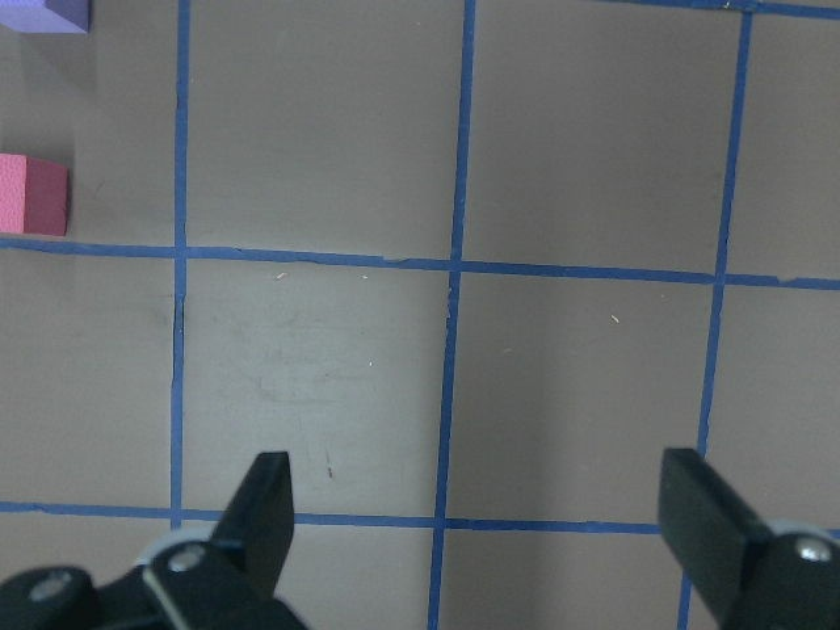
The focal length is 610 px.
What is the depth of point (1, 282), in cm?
53.1
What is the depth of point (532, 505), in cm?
57.1
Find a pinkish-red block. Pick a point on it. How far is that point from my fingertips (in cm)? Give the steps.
Where the fingertips would meet: pixel (474, 461), depth ≈ 15.9 cm
Pinkish-red block: pixel (33, 184), depth ≈ 49.8 cm
Forward = object depth - fingertip depth = 49.8 - 15.9 = 33.9 cm
Right of the fingertips ≈ -33.5 cm
Down from the fingertips ≈ -14.3 cm
Total distance = √(forward² + right² + down²) = √(33.9² + (-33.5)² + (-14.3)²) = 49.8 cm
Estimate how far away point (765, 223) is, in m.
0.552
